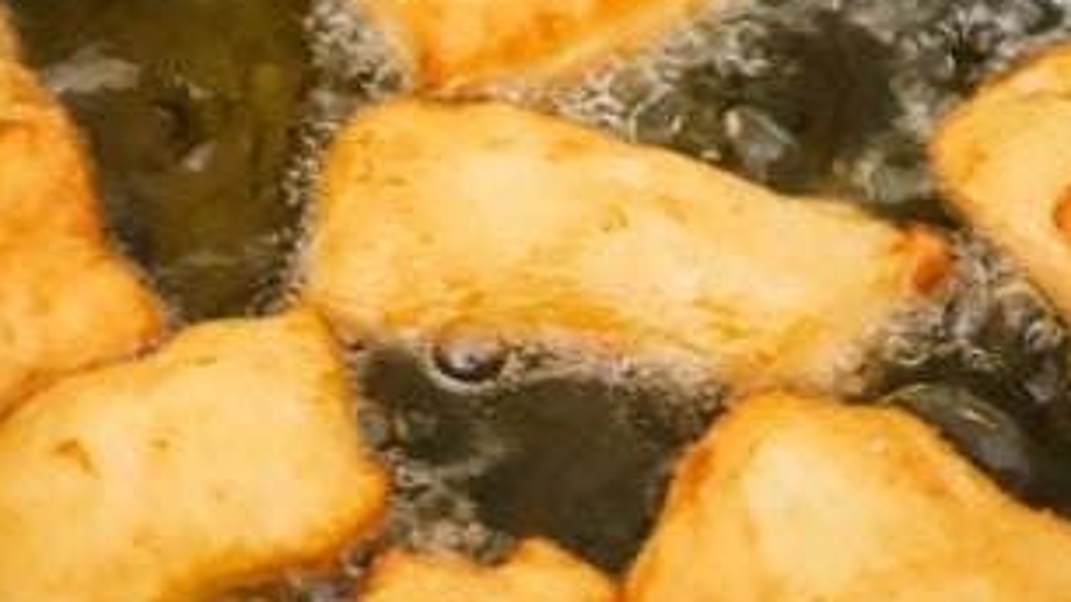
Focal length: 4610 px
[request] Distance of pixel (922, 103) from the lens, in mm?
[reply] Approximately 851 mm
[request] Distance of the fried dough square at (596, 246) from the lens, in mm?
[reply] Approximately 807 mm
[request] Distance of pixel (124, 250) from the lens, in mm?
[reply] Approximately 825 mm
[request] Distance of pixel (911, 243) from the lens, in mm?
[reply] Approximately 805 mm
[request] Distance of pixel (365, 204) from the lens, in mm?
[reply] Approximately 811 mm
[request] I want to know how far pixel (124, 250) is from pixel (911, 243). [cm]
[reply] Approximately 14 cm
